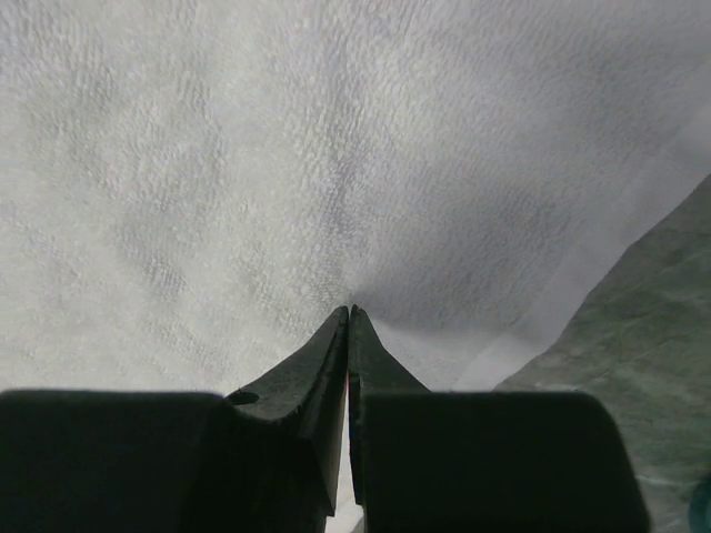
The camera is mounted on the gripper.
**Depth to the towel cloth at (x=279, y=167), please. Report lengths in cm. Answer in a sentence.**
The towel cloth at (x=279, y=167) sits 12.6 centimetres from the camera.

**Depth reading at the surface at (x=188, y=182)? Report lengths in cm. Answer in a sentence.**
The camera is separated from the surface at (x=188, y=182) by 13.2 centimetres.

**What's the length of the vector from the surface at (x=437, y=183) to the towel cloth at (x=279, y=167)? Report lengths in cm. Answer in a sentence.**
The straight-line distance between the surface at (x=437, y=183) and the towel cloth at (x=279, y=167) is 4.6 centimetres.

